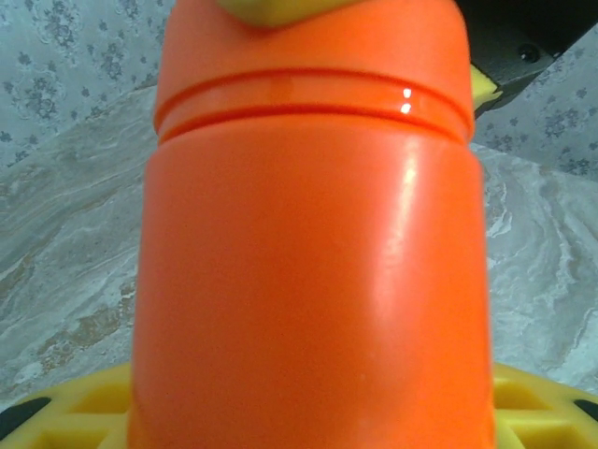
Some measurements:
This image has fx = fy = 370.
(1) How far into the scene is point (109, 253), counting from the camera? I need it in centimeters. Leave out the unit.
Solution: 33.4
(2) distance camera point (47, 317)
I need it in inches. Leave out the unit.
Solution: 11.3
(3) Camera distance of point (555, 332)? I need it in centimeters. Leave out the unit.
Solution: 33.2
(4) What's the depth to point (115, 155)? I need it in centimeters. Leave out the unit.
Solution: 42.4
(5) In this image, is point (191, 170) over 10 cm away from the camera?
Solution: Nope.
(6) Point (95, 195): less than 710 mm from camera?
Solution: Yep.
